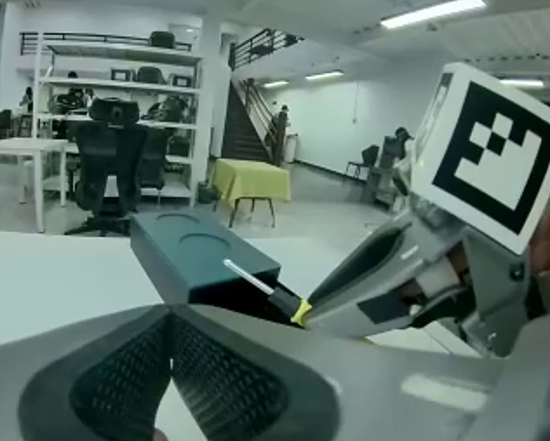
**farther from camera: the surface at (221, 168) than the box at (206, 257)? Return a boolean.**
True

